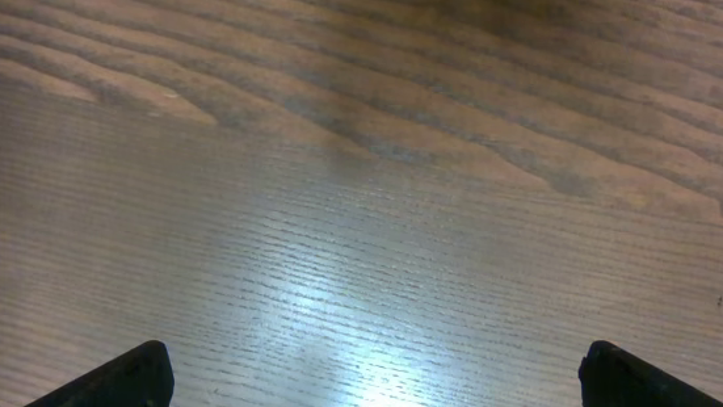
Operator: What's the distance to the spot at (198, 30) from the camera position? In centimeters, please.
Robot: In this image, the depth of the spot at (198, 30) is roughly 20.2 cm.
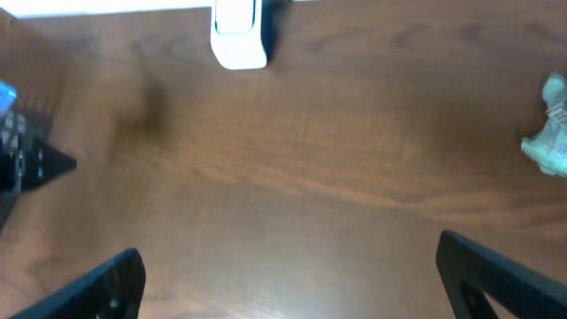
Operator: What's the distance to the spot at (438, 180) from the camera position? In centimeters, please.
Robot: In this image, the depth of the spot at (438, 180) is roughly 36.4 cm.
